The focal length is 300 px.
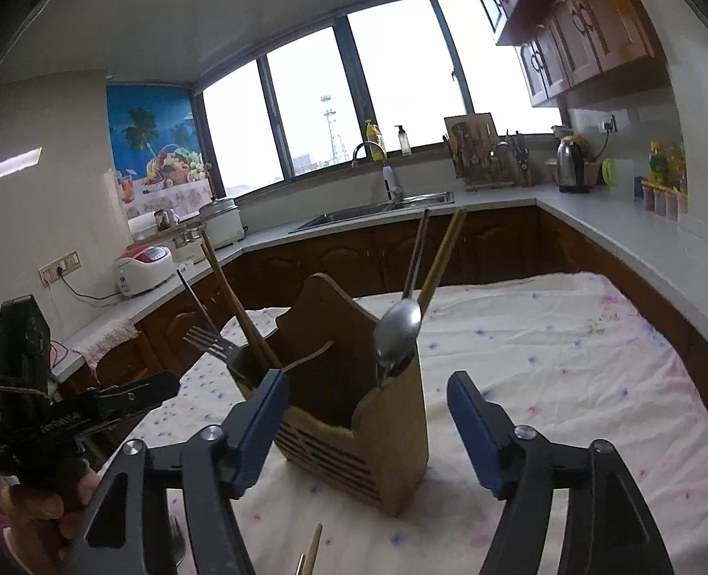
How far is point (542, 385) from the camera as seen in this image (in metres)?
0.27

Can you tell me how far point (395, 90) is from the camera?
157.1cm

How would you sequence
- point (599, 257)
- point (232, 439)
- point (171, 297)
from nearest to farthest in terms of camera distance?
point (232, 439), point (599, 257), point (171, 297)

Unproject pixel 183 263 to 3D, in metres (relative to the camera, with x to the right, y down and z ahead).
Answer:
(-0.914, -0.133, 1.389)

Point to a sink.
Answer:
[378,207]

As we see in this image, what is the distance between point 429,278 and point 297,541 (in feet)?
0.79

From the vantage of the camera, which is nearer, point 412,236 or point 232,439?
point 232,439

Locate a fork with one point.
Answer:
(211, 339)

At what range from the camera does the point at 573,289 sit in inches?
15.75

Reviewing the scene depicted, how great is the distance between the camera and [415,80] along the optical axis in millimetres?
1510

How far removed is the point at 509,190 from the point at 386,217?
2.152 feet

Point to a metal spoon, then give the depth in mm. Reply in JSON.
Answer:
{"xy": [400, 328], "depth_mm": 144}

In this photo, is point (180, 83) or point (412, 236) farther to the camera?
point (180, 83)

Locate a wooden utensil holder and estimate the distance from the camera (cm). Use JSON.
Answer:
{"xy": [359, 408], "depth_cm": 14.8}

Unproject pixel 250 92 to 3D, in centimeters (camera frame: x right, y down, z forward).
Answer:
(-79.4, -148.6, 178.7)

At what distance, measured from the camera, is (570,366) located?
0.27 meters

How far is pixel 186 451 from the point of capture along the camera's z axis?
0.06 metres

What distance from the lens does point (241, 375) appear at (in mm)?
229

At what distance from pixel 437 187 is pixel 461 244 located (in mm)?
603

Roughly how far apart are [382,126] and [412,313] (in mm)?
1870

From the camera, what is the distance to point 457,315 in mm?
445
